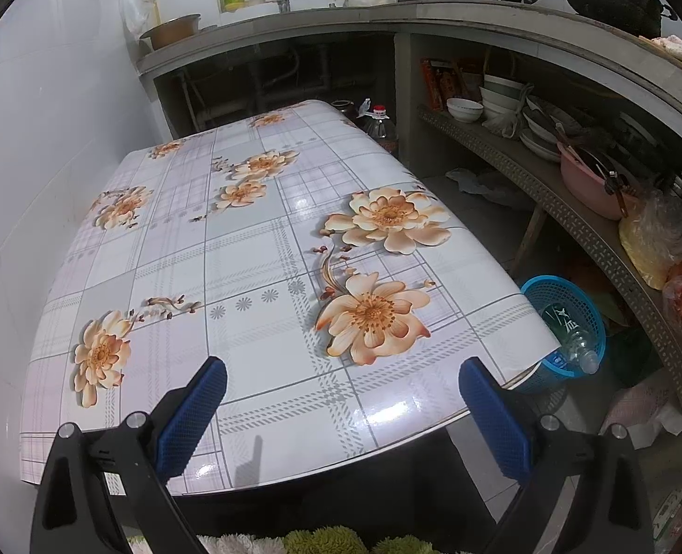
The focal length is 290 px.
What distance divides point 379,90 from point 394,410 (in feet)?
5.224

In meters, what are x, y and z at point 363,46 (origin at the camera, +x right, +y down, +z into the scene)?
(0.116, -1.151, 1.091)

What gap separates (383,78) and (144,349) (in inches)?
62.68

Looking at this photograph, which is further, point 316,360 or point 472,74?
point 472,74

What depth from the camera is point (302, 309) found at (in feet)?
0.733

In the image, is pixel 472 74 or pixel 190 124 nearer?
pixel 472 74

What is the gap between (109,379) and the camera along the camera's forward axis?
0.184 metres

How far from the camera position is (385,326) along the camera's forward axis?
20.7cm

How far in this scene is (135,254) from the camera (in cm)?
29.4

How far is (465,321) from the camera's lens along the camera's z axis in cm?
20.0

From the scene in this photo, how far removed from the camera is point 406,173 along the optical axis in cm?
35.1

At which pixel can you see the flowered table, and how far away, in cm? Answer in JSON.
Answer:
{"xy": [246, 258], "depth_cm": 26.8}

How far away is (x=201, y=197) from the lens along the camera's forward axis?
0.361 metres

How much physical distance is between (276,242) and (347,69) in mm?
1354

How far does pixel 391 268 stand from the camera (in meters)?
0.242

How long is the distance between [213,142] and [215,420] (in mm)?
554

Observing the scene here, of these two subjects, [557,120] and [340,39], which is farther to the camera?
[340,39]

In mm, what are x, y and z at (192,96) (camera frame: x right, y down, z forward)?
(-773, -946, 1130)
